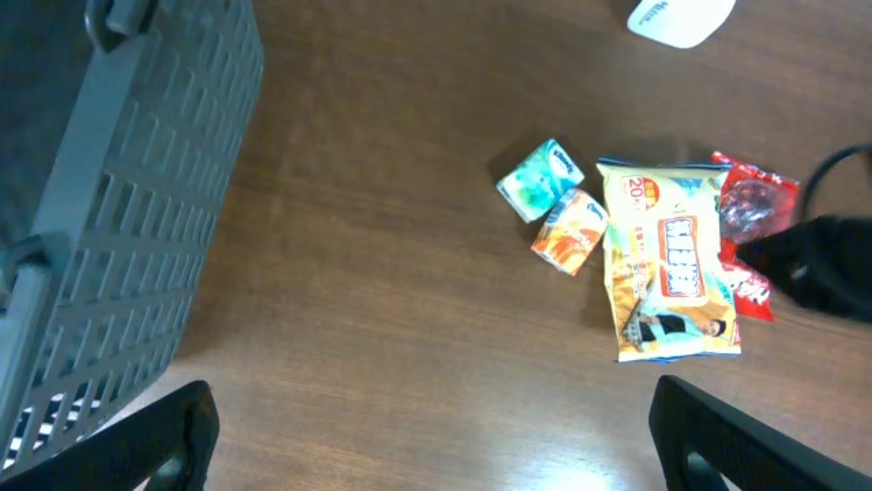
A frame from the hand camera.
* **fingers to the grey slatted basket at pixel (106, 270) forward along the gripper's pointing direction:** 12 centimetres
